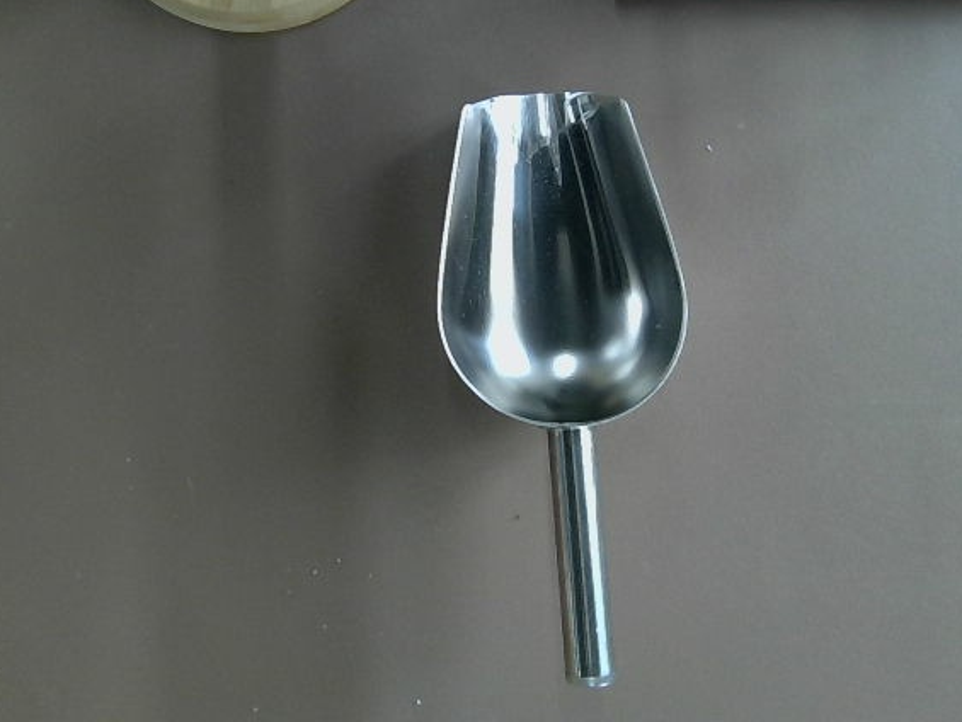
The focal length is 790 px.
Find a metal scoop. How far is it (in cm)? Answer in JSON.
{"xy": [562, 281], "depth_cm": 32.3}
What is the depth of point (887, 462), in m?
0.35
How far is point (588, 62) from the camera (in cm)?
34.9
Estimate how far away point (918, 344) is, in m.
0.35
